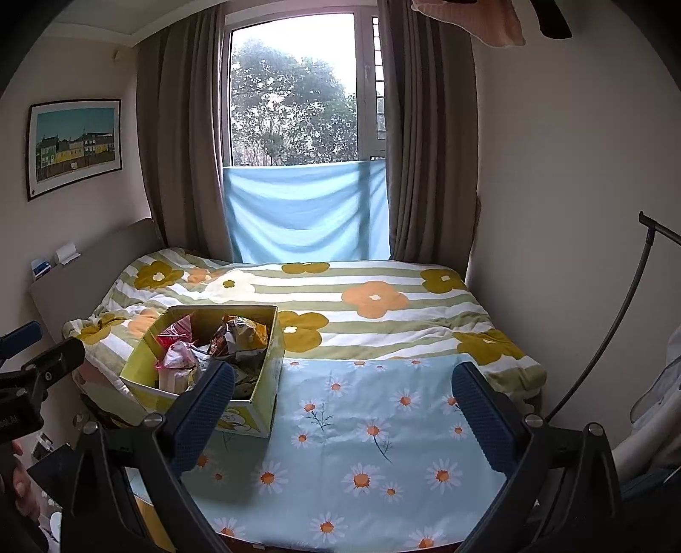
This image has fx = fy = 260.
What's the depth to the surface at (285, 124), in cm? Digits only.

138

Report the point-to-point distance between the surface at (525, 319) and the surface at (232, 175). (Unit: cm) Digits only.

182

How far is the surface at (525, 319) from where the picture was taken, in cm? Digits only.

88

